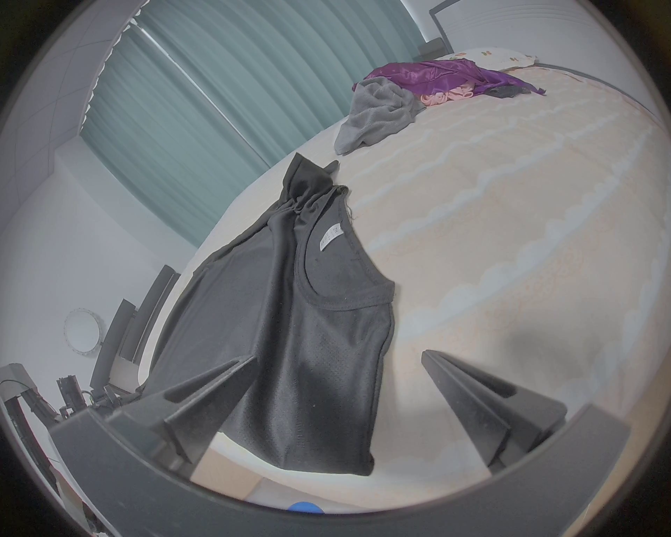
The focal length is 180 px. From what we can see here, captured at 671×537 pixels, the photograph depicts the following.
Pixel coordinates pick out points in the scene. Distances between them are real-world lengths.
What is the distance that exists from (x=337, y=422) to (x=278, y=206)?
0.35m

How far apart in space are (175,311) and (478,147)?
2.188ft

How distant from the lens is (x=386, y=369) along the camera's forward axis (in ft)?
0.30

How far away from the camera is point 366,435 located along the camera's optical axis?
0.07 m

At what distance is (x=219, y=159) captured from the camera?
4.401 ft

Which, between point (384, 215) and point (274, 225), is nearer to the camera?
point (384, 215)

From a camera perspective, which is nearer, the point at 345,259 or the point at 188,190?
the point at 345,259

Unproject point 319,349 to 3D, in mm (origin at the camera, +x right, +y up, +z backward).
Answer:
(-11, -55, -117)

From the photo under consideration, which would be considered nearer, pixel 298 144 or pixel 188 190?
pixel 298 144

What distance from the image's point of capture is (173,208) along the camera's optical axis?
1.65m

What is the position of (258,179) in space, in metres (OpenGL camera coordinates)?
(-0.562, 0.647, -1.178)

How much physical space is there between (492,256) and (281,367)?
0.16m

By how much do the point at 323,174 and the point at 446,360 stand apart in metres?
0.26

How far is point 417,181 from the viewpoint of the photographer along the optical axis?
170 mm

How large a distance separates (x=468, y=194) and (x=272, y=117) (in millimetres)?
1659

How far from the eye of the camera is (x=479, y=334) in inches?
2.90

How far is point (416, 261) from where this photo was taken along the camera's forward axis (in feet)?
0.40

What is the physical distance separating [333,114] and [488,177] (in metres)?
1.55

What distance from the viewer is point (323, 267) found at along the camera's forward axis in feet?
0.55

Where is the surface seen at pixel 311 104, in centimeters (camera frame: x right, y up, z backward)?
(-18.0, 126.8, -109.6)

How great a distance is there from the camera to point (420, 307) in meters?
0.10

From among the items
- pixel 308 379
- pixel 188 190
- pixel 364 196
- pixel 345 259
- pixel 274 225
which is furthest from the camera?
pixel 188 190

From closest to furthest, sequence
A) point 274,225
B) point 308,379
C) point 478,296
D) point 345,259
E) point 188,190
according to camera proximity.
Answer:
point 478,296, point 308,379, point 345,259, point 274,225, point 188,190
